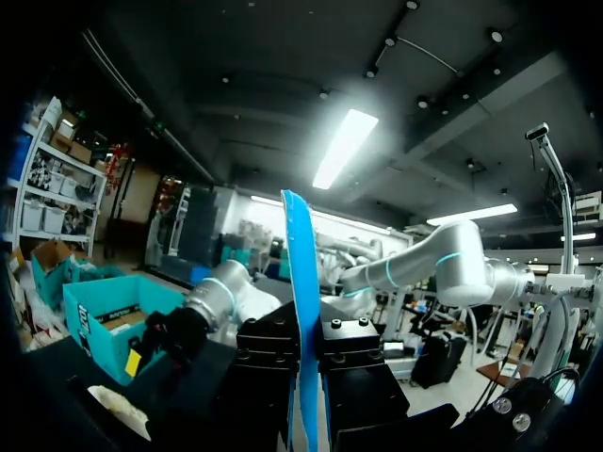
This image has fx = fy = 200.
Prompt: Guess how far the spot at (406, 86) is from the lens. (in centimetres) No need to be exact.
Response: 136 centimetres

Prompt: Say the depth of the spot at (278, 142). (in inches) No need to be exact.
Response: 117 inches

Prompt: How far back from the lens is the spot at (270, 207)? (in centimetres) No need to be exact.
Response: 440 centimetres

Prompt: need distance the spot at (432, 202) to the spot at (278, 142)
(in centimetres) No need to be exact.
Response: 309 centimetres

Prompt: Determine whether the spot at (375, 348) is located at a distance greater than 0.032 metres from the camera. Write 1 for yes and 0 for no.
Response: 1

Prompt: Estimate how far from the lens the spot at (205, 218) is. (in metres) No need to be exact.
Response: 1.73 metres

